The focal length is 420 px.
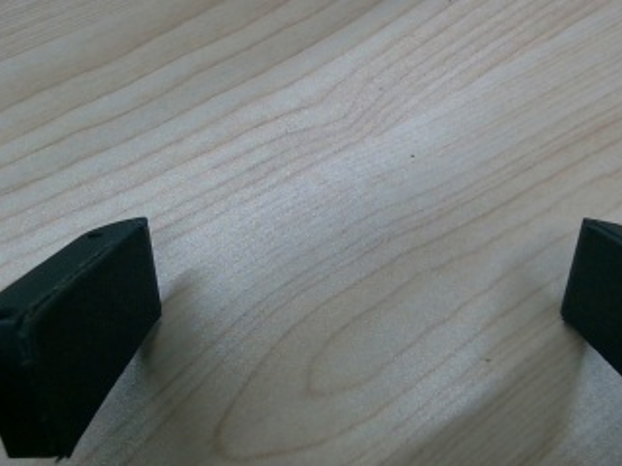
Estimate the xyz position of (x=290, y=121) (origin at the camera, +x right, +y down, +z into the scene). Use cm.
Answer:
(-0.3, -1.6, 6.2)

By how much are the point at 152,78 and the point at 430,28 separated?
4.6cm

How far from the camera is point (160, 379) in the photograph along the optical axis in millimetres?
48

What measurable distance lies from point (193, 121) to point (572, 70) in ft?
0.196

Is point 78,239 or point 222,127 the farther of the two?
point 222,127

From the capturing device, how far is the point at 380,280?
52 mm

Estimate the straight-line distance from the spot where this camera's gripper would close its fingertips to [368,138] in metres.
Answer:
0.053

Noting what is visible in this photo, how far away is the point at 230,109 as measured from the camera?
0.207 feet

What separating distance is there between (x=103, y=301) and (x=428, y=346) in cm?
3.5

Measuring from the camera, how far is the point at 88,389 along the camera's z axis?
3.5 cm

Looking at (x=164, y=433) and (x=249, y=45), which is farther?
(x=249, y=45)

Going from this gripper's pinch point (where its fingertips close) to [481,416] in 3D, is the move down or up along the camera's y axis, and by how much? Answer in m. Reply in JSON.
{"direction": "down", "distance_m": 0.018}

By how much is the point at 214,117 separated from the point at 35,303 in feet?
0.128

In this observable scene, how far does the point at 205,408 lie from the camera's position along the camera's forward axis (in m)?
0.046

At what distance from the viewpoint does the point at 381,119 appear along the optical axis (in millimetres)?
62

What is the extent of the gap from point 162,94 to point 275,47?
1.9 centimetres

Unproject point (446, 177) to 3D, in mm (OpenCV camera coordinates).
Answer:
(19, -8, 58)

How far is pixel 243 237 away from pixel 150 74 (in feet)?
0.106

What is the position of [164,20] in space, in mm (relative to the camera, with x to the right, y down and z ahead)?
(-25, -36, 71)

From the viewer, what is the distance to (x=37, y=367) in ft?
0.100

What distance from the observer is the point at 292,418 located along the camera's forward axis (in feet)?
0.151

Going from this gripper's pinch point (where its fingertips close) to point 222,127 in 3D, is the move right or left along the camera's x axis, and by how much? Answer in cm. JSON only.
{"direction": "left", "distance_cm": 2.6}

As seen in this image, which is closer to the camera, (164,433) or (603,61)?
(164,433)

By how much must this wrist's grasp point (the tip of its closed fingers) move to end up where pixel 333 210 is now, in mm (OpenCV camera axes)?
(-11, -5, -55)

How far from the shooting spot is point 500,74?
0.215 feet
